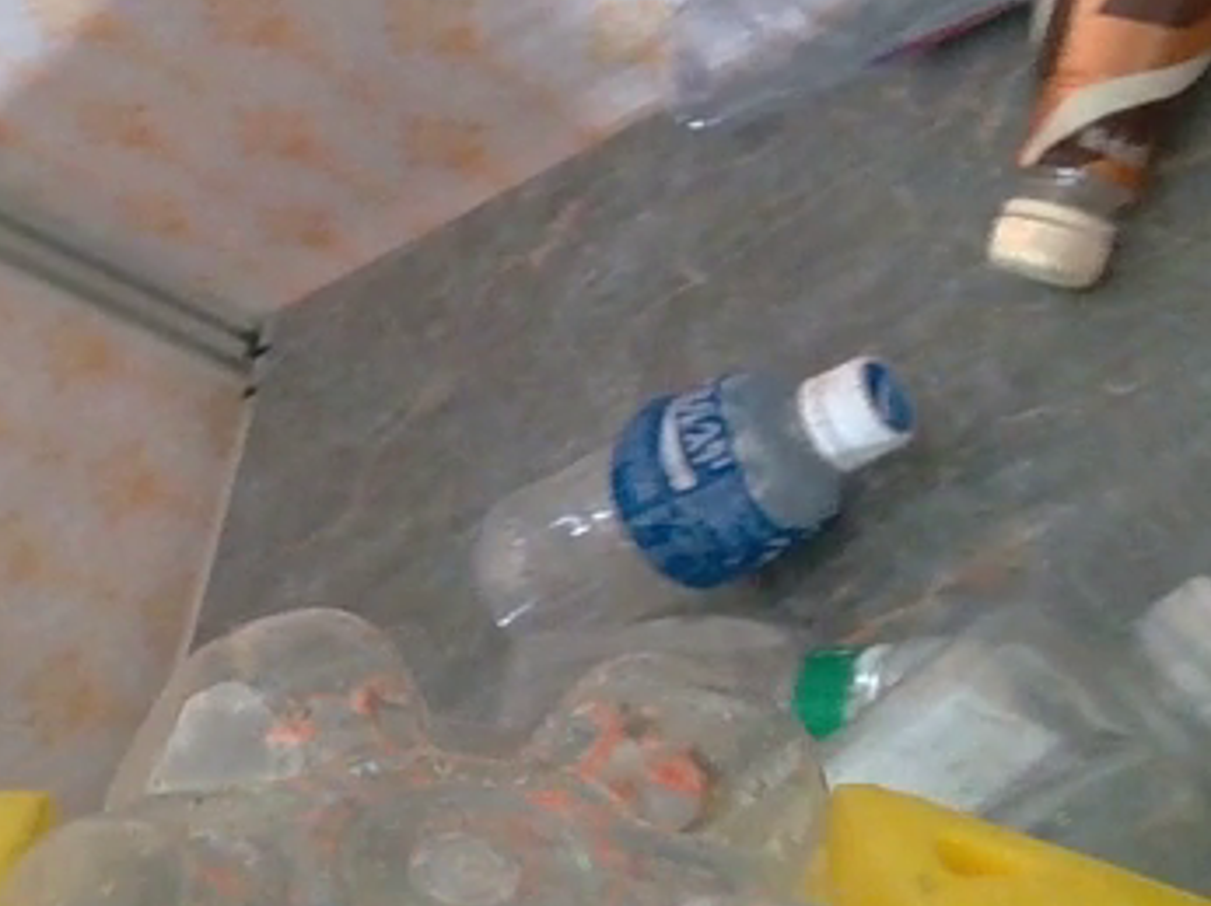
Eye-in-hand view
The depth of the blue-labelled bottle at (x=726, y=470) is 0.427m.
From the image, the width of the blue-labelled bottle at (x=726, y=470) is estimated at 0.062m.
